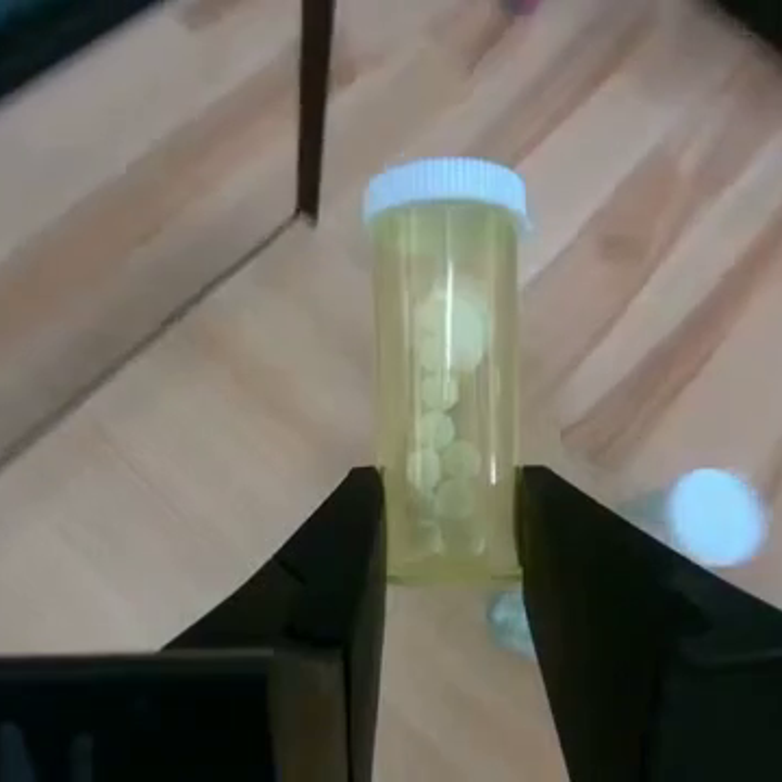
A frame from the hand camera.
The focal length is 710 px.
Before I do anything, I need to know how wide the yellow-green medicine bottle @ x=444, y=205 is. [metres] 0.021 metres
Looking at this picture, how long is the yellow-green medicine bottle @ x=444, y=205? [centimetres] 6.3 centimetres
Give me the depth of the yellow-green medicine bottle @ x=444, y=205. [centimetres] 10.6 centimetres
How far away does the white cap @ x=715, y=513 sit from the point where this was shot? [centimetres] 18.7 centimetres
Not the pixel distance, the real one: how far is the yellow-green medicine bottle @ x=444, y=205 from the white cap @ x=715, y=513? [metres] 0.128 metres
